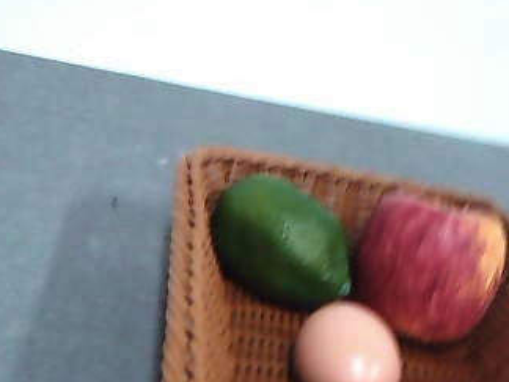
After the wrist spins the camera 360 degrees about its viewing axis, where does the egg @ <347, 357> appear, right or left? right
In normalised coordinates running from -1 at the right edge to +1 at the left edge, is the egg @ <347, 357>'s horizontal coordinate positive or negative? negative
